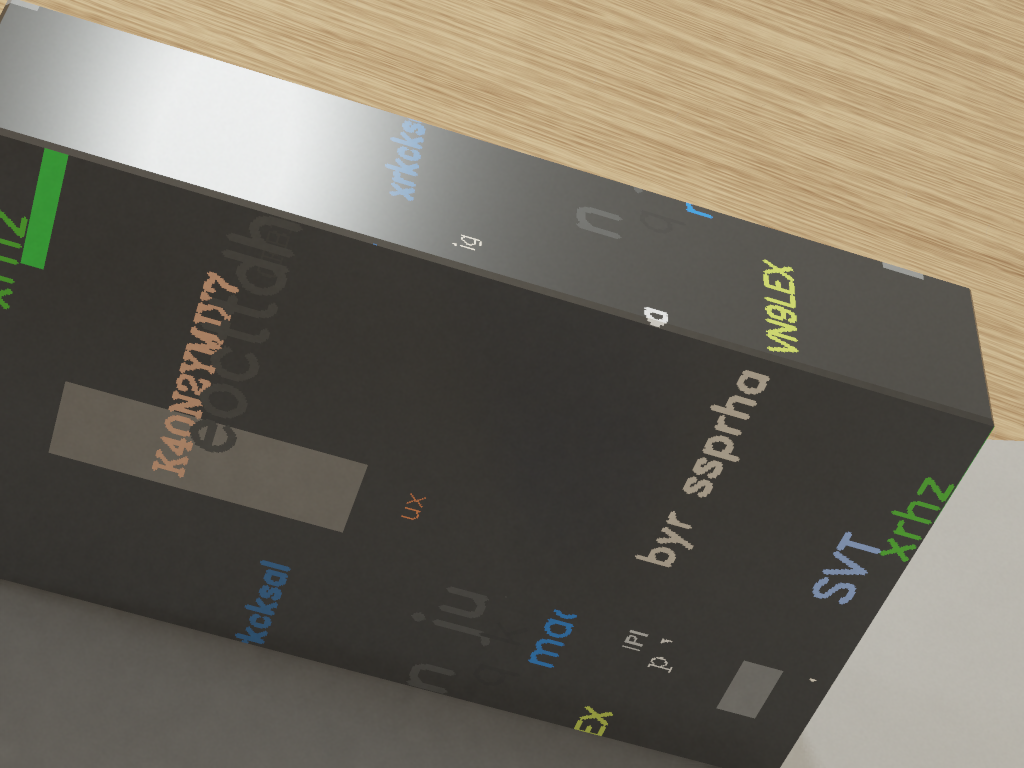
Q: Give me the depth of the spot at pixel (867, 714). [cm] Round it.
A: 43 cm.
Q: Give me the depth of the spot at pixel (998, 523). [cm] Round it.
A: 49 cm.
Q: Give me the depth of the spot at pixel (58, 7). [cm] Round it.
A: 188 cm.
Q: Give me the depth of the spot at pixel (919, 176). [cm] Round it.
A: 213 cm.
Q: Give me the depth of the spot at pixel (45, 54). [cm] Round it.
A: 34 cm.
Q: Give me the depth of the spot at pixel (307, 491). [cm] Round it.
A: 37 cm.
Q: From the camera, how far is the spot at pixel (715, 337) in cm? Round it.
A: 34 cm.
